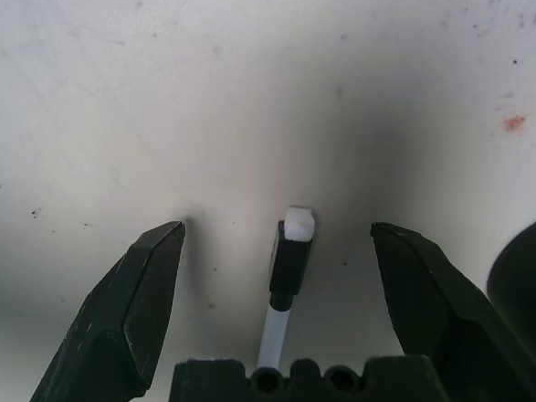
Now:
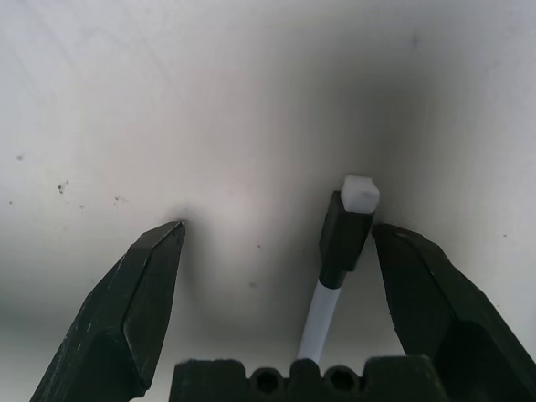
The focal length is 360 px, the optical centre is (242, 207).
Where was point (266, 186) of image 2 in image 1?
[230, 217]
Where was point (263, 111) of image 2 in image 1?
[226, 153]
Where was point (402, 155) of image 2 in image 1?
[345, 193]
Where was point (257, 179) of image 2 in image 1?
[223, 210]
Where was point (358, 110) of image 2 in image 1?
[306, 154]
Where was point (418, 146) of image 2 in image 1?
[359, 185]
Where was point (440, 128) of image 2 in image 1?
[376, 170]
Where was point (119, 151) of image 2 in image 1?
[103, 183]
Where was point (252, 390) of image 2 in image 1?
on the gripper
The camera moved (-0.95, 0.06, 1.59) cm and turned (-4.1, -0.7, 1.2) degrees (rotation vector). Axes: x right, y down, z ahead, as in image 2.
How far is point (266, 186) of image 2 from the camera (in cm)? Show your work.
In image 1: (230, 217)
Lens distortion: small
With the camera's turn undone = (230, 217) rotated by (4.1, 0.7, -1.2) degrees = (234, 191)
Disparity in x = 234 - 266 = -32 px
Pixels from centre = 234 - 242 = -8 px
Depth = (focal length * move right - pixels from centre * move ahead) / disparity = (360 * (-0.95) - (-8) * 1.59) / (-32) = (-342 - (-12.72)) / (-32) = -329.28 / (-32) = 10.3 cm
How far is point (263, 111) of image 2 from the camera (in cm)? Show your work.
In image 1: (226, 153)
Lens distortion: small
With the camera's turn undone = (226, 153) rotated by (4.1, 0.7, -1.2) degrees = (229, 127)
Disparity in x = 229 - 263 = -34 px
Pixels from centre = 229 - 242 = -13 px
Depth = (focal length * move right - pixels from centre * move ahead) / disparity = (360 * (-0.95) - (-13) * 1.59) / (-34) = (-342 - (-20.67)) / (-34) = -321.33 / (-34) = 9.5 cm
